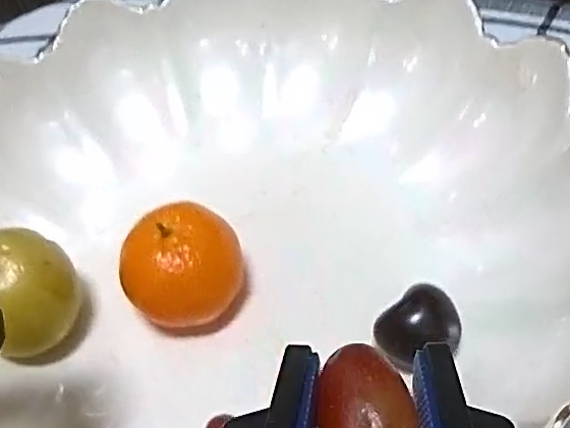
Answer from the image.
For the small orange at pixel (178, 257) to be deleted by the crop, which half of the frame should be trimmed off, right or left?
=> left
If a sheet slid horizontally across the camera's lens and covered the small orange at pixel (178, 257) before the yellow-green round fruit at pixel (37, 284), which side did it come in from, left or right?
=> right
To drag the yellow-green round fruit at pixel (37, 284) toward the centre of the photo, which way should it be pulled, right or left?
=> right
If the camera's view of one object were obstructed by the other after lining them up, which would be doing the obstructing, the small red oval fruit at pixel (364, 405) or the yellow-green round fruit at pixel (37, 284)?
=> the small red oval fruit
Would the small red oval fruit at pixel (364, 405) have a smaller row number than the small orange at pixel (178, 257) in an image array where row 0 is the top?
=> no
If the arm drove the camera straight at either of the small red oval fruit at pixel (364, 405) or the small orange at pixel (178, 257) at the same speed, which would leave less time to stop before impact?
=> the small red oval fruit
